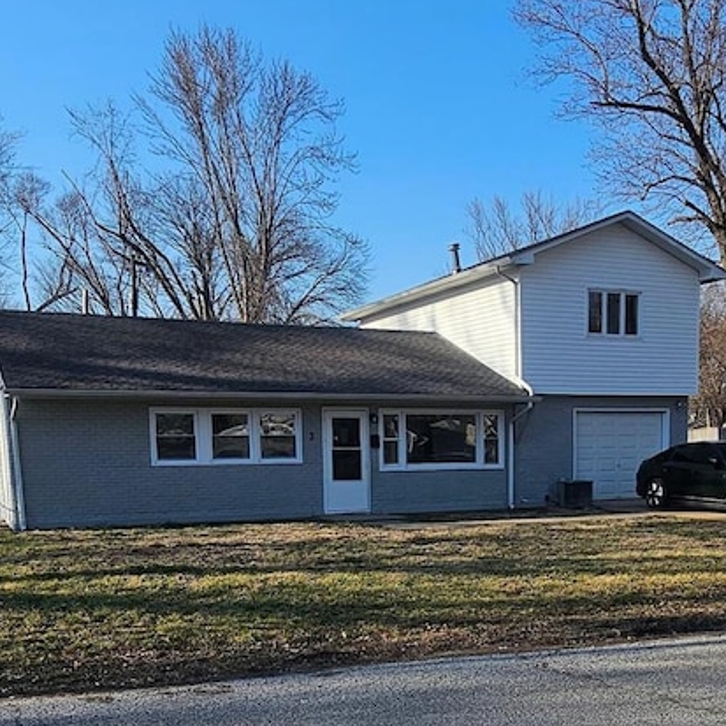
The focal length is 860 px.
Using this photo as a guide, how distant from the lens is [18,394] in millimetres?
14487

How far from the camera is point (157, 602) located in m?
8.25

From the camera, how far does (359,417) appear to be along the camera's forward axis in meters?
17.3

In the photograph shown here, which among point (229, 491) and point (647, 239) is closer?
point (229, 491)

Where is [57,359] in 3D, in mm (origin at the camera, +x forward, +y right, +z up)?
(16202, -5608, 52)

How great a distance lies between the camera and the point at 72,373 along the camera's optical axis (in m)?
15.6

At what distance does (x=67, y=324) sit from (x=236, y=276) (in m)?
17.0

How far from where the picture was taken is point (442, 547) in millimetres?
11879

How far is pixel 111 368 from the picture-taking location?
1618 cm

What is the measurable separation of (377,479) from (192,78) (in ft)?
77.8

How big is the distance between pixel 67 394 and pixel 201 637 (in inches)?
350

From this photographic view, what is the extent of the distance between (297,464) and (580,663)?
11.2m

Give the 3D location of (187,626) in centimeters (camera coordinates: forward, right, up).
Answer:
(723, -147, -221)

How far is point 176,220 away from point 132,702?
3238cm

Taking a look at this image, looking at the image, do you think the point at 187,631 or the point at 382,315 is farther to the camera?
the point at 382,315

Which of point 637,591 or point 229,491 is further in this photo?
point 229,491

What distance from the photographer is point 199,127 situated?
3534 centimetres

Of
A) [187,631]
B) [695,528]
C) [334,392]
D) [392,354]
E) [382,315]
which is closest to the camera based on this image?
[187,631]

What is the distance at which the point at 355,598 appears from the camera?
828 centimetres

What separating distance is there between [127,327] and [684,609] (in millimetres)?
14227

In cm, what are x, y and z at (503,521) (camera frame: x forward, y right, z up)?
(1542, 257, -289)

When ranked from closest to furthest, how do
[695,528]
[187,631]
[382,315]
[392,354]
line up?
1. [187,631]
2. [695,528]
3. [392,354]
4. [382,315]

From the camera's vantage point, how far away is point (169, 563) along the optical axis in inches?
421
